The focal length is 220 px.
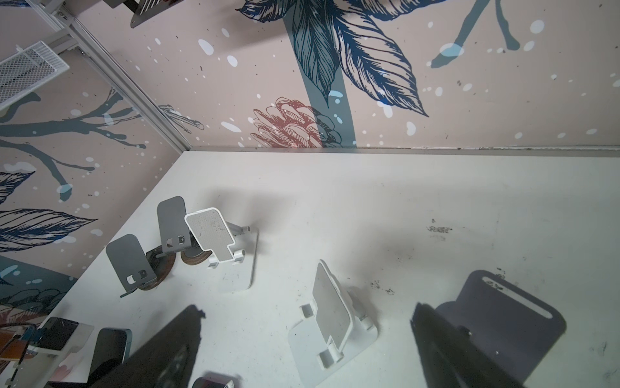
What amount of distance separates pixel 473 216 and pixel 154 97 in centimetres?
84.0

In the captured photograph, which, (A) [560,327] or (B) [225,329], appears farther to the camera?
(B) [225,329]

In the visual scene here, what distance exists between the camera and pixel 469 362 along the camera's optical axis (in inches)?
2.52

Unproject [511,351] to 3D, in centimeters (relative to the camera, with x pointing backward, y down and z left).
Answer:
(-17.4, 11.9, -16.3)

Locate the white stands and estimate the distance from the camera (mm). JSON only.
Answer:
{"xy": [335, 318], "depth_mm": 208}

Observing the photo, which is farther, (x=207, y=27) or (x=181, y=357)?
(x=207, y=27)

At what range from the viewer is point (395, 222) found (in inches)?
13.80

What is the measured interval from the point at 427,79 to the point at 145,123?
31.38 inches

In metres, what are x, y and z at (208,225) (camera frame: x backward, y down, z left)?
(-0.347, 0.050, 0.158)

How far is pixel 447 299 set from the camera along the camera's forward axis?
0.270 m

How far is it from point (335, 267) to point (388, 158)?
0.225 m

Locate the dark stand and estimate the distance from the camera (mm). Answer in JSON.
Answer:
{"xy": [503, 318], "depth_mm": 174}

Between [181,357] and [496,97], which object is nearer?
[181,357]

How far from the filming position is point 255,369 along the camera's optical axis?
299mm

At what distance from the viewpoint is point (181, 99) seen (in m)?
0.622

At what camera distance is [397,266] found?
0.312 metres

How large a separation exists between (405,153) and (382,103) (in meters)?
0.100

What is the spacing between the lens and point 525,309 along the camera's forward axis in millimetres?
164

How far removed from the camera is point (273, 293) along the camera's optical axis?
35.1 cm
